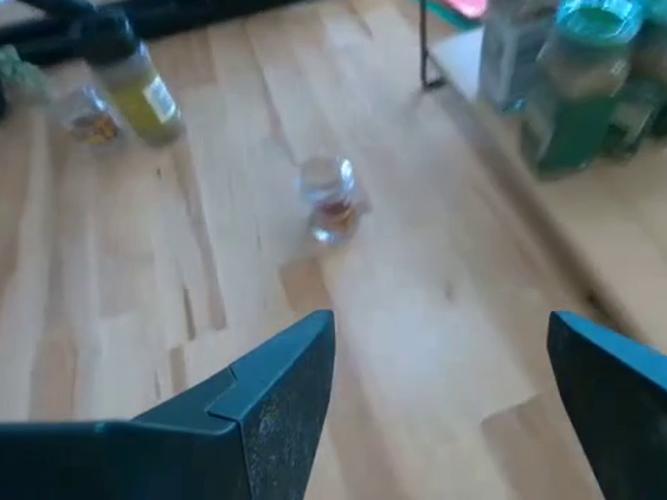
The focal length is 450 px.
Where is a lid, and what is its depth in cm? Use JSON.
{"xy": [104, 36], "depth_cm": 34.5}
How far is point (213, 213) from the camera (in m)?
0.38
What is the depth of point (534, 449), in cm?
26.9
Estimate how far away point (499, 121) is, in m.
0.36
